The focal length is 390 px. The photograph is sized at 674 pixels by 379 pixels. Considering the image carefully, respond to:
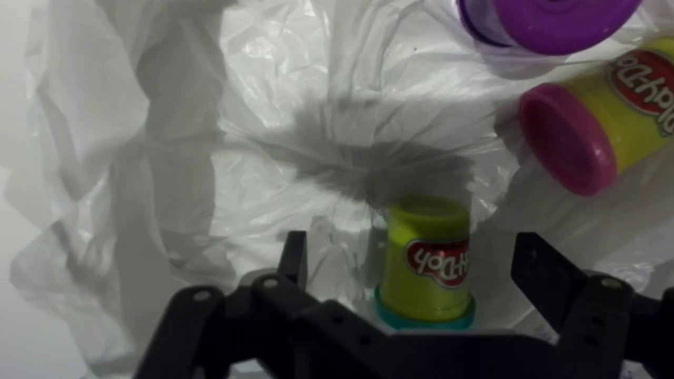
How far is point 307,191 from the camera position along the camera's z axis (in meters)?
0.20

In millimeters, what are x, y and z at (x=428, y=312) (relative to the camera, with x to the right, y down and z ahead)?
(41, 55, 176)

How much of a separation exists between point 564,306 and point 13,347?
1.149ft

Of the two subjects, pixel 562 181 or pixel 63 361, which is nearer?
pixel 562 181

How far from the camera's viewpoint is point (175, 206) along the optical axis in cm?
20.7

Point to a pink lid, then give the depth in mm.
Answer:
(570, 140), 156 mm

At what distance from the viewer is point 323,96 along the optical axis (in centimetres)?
17.9

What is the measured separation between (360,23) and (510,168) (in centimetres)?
9.9

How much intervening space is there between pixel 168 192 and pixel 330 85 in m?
0.10

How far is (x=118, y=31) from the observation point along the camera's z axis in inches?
5.91

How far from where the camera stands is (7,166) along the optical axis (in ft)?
0.71

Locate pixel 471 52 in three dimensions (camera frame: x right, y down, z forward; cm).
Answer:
(5.9, -6.3, 17.3)

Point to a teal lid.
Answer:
(425, 322)

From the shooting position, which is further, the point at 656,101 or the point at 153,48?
the point at 153,48

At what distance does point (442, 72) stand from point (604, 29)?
6.8 centimetres

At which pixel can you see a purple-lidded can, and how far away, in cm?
(569,21), 11.6 cm

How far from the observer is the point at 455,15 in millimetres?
166

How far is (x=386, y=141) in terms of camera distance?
190mm

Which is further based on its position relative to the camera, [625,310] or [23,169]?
[23,169]

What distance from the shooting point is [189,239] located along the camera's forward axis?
214mm
